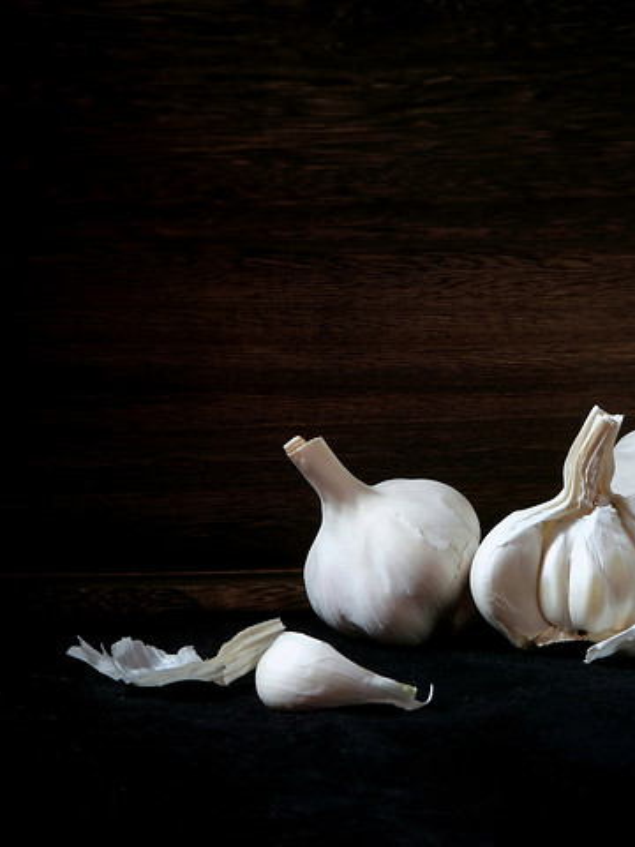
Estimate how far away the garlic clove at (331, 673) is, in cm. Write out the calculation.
Opposite edges: (254, 686), (433, 686)
Physical span ~ 4.2 cm
Apparent span = 433 - 254 = 179 px
Focal length ~ 880 px
Depth = focal length * physical span / apparent span = 880 * 4.2 / 179 = 20.6 cm
